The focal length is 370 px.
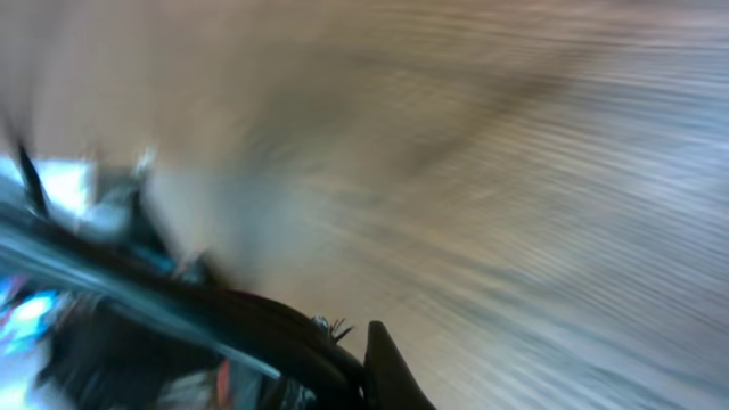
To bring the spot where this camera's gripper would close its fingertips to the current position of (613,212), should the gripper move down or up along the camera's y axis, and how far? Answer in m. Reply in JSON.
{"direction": "up", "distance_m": 0.031}

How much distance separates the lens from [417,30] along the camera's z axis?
214 mm

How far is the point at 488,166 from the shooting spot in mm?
184

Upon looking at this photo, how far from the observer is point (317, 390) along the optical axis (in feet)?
0.198

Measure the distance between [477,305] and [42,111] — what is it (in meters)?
0.854

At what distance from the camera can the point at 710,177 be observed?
125 millimetres

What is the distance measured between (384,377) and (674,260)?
12.9 centimetres

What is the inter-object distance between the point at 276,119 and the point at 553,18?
237 mm

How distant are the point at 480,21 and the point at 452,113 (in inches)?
1.84

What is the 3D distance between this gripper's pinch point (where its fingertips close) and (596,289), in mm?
112

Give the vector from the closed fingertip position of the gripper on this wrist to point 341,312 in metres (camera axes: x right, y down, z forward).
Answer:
(-0.015, 0.046, 0.178)

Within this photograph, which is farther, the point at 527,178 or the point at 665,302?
the point at 527,178

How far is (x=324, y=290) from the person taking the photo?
0.288 metres

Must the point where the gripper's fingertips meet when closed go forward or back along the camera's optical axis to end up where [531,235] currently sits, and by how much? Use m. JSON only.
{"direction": "forward", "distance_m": 0.074}

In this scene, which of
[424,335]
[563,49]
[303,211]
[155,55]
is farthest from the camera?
[155,55]

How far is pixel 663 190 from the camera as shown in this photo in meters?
0.134

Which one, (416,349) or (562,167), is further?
(416,349)

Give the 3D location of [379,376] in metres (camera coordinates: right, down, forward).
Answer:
(0.003, 0.030, 0.064)

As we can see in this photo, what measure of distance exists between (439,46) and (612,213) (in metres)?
0.122

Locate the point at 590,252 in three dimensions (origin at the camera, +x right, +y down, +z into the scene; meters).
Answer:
(0.095, 0.020, 0.152)

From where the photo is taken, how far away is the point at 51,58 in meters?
0.671

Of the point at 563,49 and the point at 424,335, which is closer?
the point at 563,49

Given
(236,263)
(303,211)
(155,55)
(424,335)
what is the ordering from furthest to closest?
(155,55), (236,263), (303,211), (424,335)

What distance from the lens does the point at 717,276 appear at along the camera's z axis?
0.124 meters

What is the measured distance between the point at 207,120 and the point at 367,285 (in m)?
0.323

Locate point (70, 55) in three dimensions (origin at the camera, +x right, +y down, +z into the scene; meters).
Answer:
(-0.542, -0.275, 0.680)

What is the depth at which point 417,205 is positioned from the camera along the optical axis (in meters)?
0.218
